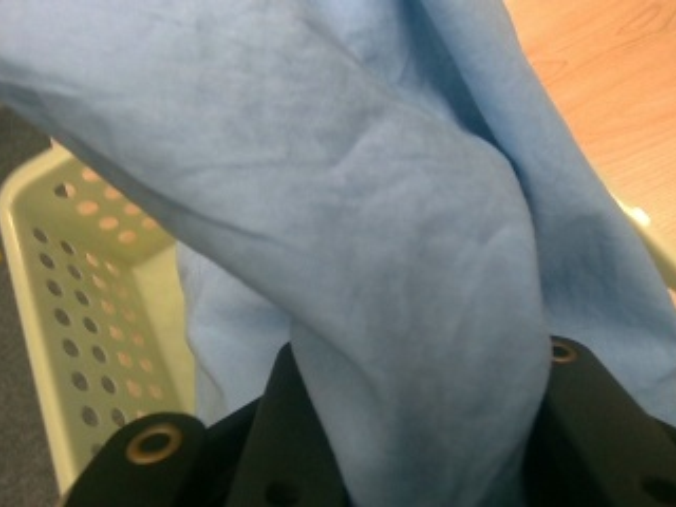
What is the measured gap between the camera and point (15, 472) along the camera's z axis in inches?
35.50

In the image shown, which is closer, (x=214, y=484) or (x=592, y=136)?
(x=214, y=484)

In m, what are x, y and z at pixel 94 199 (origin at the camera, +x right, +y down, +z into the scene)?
(-0.121, -0.027, 0.234)

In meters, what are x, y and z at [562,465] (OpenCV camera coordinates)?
(0.030, 0.028, 0.059)

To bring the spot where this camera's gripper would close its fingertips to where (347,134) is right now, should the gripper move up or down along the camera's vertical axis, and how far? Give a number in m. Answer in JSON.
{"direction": "up", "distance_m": 0.024}

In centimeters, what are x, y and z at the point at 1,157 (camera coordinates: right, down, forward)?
(-85.6, -24.5, 120.5)

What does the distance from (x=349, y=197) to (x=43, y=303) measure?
0.176 m

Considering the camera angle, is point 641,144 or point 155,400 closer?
point 155,400

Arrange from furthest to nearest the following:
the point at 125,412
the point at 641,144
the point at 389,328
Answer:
the point at 641,144, the point at 125,412, the point at 389,328

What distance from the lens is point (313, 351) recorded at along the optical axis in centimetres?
6.9

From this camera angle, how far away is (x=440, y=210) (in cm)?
6.6

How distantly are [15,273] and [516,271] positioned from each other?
0.654 feet

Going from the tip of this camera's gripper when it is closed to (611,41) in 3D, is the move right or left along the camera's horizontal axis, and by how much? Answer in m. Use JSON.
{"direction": "right", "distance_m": 0.154}

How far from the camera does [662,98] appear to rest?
25.2cm

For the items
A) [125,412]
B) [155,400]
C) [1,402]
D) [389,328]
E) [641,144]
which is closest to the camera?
[389,328]

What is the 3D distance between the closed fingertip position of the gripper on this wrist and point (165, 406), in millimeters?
167

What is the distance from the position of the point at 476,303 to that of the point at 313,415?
28 millimetres

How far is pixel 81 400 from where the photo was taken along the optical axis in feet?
0.577

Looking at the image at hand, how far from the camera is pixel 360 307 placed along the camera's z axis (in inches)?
2.37

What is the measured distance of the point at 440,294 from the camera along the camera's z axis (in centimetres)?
6.3

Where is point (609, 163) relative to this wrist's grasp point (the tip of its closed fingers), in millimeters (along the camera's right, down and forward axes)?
(134, -57, 131)

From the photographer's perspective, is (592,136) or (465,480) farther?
(592,136)

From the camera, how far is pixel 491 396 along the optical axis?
2.51 inches

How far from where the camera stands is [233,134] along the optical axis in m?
0.060

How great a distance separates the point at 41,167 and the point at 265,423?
0.663 feet

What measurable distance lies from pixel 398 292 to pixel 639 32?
310 mm
